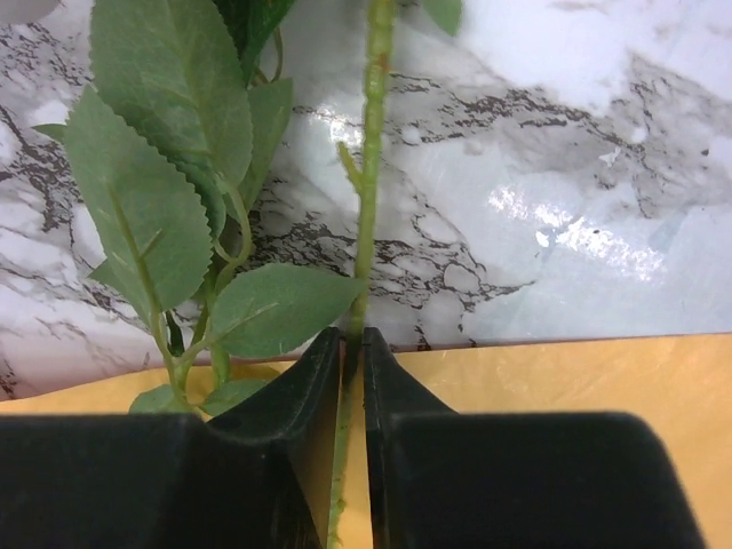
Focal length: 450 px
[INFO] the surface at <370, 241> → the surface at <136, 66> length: 7.8 centimeters.
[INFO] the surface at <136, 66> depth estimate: 9.5 centimeters.
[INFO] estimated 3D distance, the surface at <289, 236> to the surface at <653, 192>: 11.4 centimeters.
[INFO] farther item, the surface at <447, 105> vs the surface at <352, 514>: The surface at <352, 514>.
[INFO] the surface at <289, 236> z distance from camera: 14.9 centimeters.
